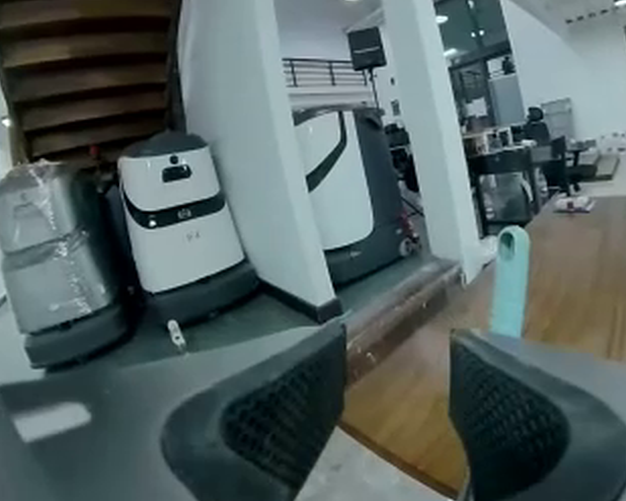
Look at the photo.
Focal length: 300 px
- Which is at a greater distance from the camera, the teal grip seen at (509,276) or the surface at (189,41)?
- The surface at (189,41).
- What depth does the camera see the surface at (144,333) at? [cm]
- 186.7 centimetres.
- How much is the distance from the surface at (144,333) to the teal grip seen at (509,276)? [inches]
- 82.6 inches.
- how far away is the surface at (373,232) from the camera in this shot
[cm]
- 182.1 centimetres.
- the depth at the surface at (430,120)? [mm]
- 1496 millimetres.
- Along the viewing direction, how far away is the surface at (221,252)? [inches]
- 74.4 inches.
